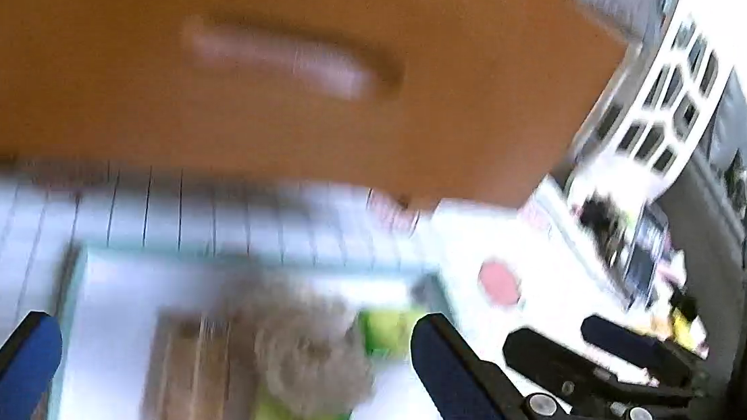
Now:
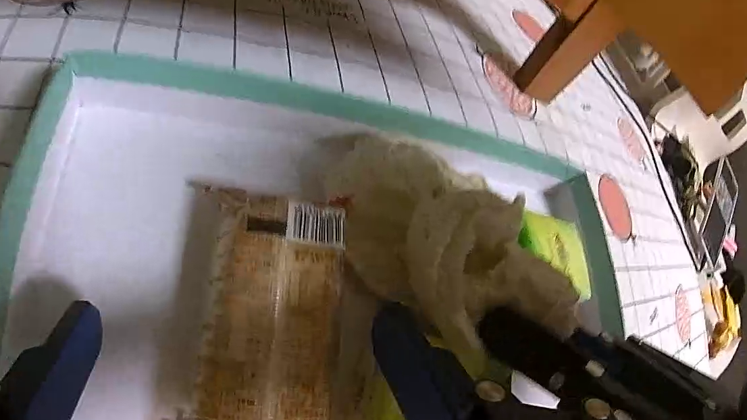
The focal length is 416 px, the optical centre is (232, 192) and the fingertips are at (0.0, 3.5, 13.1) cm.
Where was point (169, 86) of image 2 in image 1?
[143, 256]
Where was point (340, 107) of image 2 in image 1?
[241, 264]
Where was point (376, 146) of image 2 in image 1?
[264, 285]
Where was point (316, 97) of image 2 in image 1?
[230, 260]
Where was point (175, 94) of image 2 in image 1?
[147, 260]
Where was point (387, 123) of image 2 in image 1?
[277, 268]
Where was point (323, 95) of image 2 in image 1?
[235, 258]
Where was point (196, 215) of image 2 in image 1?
[159, 327]
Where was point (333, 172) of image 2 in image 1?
[234, 302]
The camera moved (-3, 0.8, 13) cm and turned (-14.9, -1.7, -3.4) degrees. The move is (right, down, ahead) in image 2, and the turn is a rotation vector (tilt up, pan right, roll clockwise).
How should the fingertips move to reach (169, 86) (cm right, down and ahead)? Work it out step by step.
Same point in image 1: (143, 256)
Lens distortion: too large to triangulate
Estimated depth ≈ 15.1 cm
Right of the camera ≈ -2.4 cm
Down from the camera ≈ -4.0 cm
Offset = (right, down, depth) - fingertips = (-2.4, -4.0, 15.1) - (0.0, 3.5, 13.1) = (-2.4, -7.5, 2.0) cm
Would closing now pinch that exact spot? no
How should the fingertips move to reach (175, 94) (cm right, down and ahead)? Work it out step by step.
Same point in image 1: (147, 260)
Lens distortion: too large to triangulate
Estimated depth ≈ 15.4 cm
Right of the camera ≈ -2.2 cm
Down from the camera ≈ -3.8 cm
Offset = (right, down, depth) - fingertips = (-2.2, -3.8, 15.4) - (0.0, 3.5, 13.1) = (-2.2, -7.3, 2.3) cm
Would closing now pinch that exact spot? no
